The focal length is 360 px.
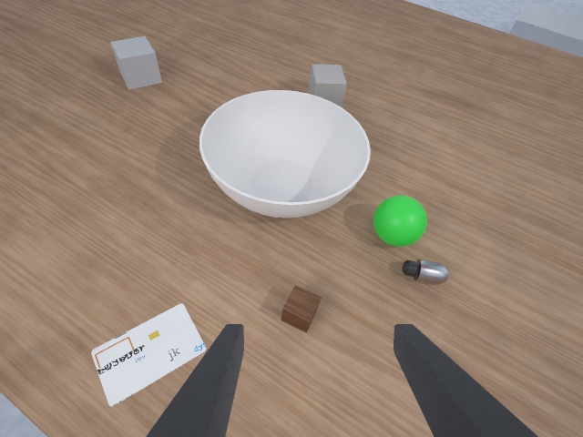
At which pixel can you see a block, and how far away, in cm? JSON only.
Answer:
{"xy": [328, 83], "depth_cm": 49.9}

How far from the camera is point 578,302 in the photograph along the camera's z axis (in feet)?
1.26

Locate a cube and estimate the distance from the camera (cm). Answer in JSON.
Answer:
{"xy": [300, 309], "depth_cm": 32.7}

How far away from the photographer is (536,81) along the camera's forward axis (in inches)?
26.09

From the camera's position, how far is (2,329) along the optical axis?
0.32 meters

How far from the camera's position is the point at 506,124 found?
1.881 ft

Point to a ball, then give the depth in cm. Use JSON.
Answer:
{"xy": [400, 220], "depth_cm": 37.1}

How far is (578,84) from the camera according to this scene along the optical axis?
2.194ft

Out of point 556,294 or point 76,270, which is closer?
point 76,270

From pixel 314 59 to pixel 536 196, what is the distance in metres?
0.42

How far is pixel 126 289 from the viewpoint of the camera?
35.4 cm

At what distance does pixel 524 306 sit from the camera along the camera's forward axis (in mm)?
377

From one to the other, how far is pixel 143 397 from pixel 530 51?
897mm

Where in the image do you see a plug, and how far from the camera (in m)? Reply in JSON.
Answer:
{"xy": [425, 271], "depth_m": 0.369}

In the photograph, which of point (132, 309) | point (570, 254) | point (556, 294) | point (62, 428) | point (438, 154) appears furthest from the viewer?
point (438, 154)

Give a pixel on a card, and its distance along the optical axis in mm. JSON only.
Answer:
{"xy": [147, 353], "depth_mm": 319}

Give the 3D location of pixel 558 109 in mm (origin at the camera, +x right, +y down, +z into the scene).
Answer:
(455, -185, 611)

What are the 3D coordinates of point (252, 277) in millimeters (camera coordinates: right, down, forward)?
(-40, 61, 373)

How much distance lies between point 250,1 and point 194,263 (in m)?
0.65

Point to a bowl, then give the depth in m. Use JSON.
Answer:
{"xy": [284, 152], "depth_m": 0.482}

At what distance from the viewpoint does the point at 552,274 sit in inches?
15.94

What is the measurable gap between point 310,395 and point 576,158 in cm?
52.4

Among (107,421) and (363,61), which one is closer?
(107,421)
